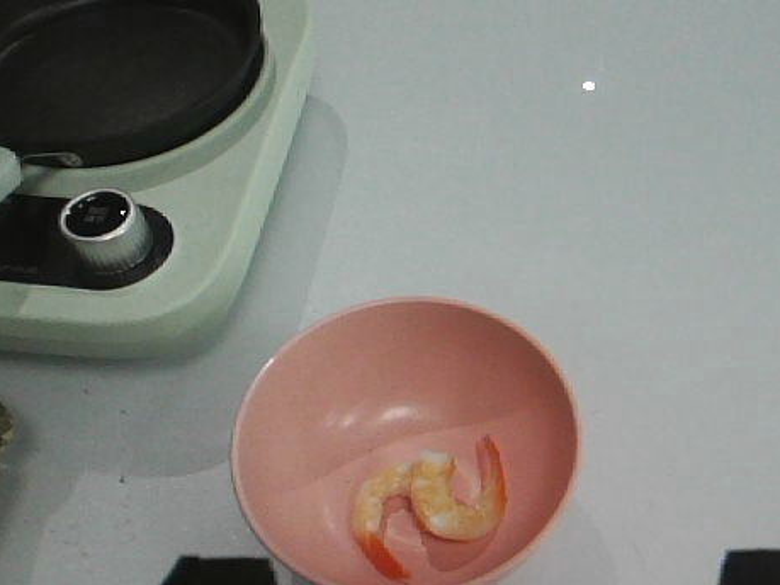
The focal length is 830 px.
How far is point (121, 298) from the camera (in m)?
0.36
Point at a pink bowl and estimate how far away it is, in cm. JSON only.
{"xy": [386, 381], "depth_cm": 37.2}
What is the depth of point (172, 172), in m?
0.40
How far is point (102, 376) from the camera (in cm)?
40.7
